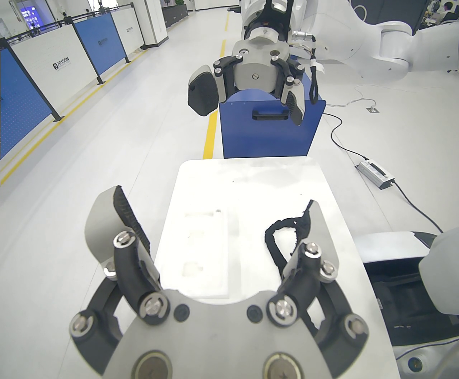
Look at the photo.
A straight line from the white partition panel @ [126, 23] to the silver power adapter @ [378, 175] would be 238 inches long.
